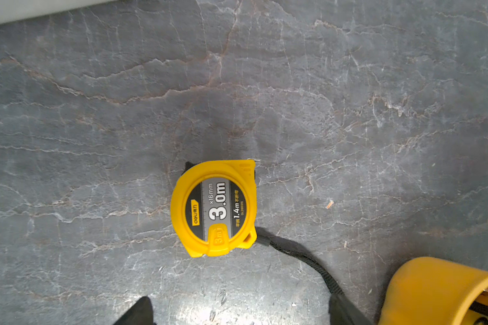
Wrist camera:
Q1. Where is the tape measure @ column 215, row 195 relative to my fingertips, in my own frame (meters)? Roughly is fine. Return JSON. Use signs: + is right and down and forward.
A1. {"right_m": -0.02, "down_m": -0.02, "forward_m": 0.06}

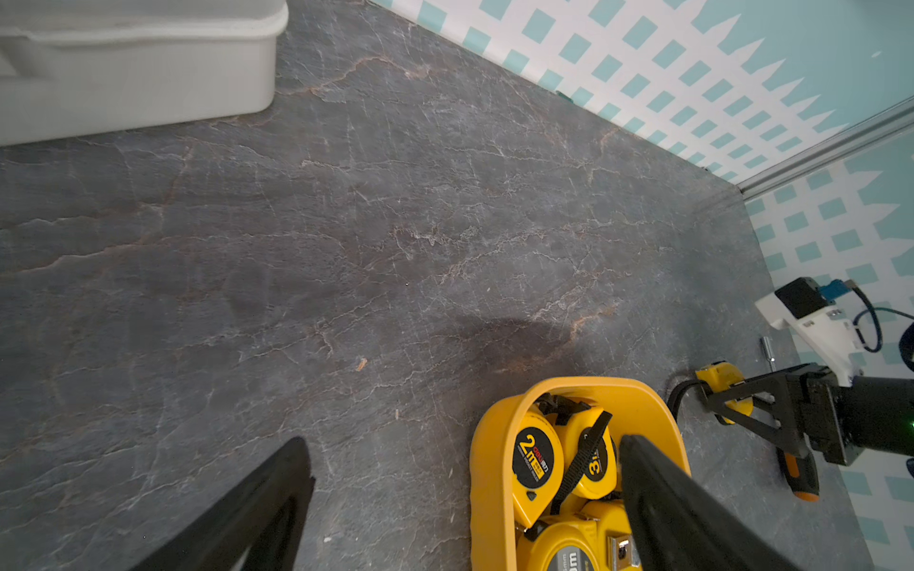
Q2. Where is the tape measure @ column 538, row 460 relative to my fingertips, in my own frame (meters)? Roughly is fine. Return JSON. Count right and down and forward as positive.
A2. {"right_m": 0.05, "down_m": 0.12, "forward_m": 0.08}

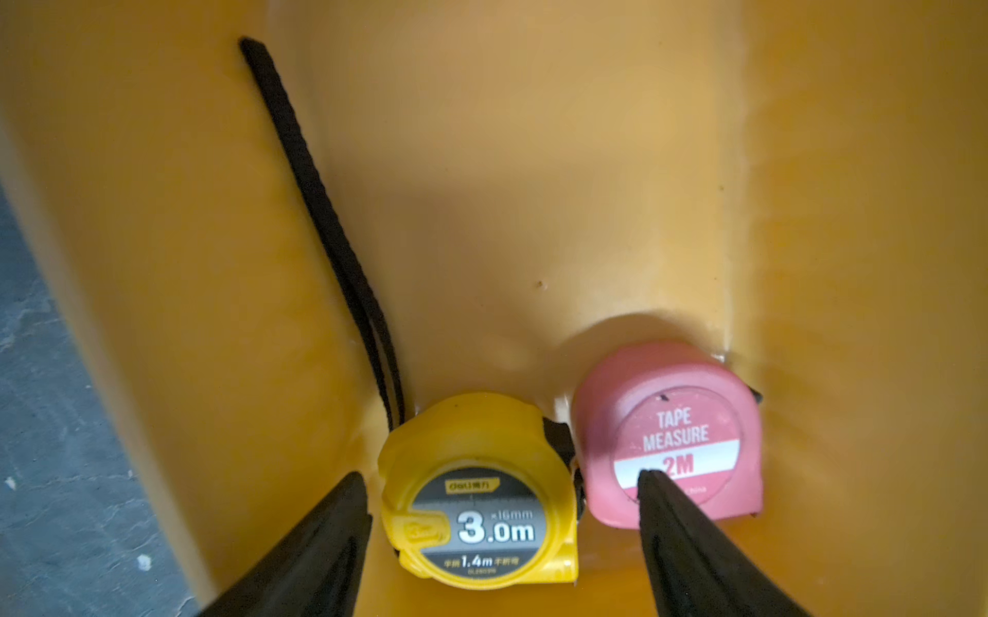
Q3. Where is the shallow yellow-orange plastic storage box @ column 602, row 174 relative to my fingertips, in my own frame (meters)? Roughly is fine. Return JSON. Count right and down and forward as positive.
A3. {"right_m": 0.03, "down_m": -0.07, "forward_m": 0.05}

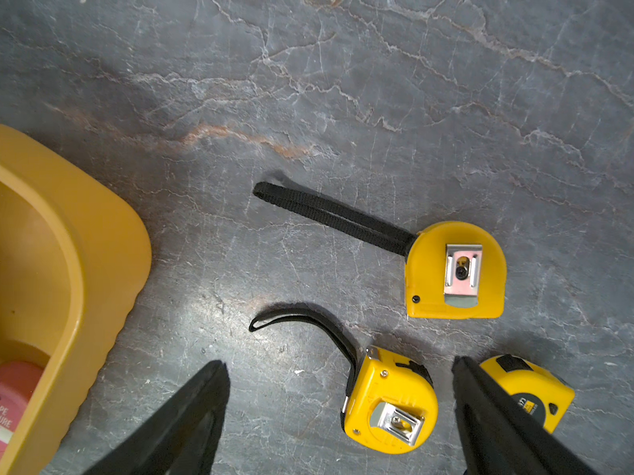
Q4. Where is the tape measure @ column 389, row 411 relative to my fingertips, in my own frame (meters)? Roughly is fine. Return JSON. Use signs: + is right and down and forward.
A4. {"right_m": 0.03, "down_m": 0.09, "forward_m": 0.04}

